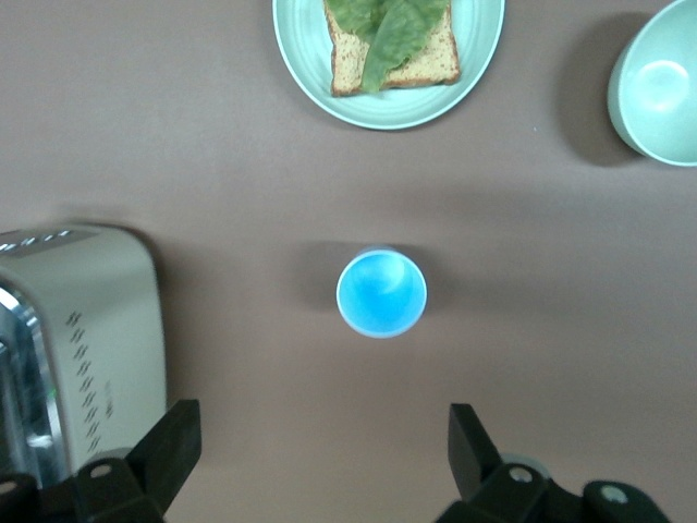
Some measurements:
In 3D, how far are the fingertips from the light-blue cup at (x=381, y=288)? around 28.3 centimetres
